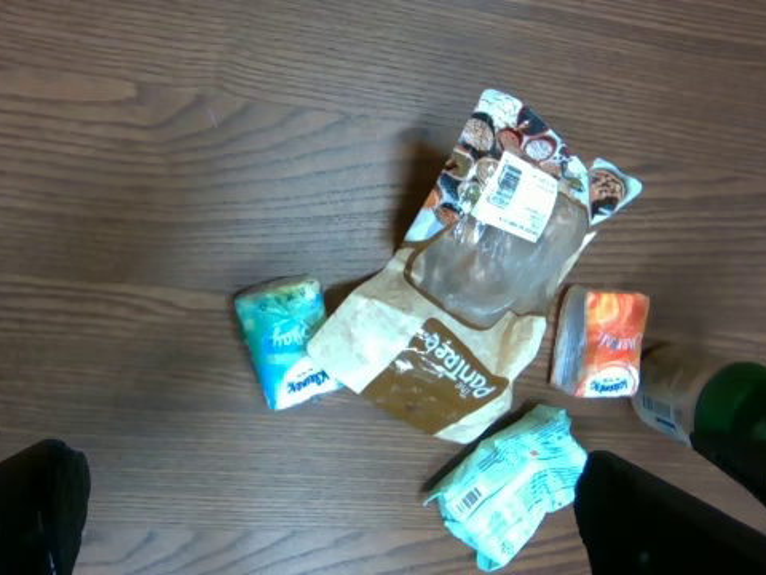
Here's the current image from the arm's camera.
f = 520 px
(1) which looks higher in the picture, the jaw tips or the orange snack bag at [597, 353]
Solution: The orange snack bag at [597, 353]
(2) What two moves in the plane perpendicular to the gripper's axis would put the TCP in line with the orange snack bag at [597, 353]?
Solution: 7.3 in to the right, then 4.8 in down
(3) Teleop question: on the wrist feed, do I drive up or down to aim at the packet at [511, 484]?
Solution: Down
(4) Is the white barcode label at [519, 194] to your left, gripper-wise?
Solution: No
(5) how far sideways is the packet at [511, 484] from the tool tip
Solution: 5.0 in to the right
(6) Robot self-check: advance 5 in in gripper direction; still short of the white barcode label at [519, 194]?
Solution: Yes
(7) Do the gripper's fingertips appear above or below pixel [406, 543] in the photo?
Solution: Above
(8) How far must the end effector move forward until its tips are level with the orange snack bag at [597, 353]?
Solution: About 8.9 in
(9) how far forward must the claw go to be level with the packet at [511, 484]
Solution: About 7.6 in
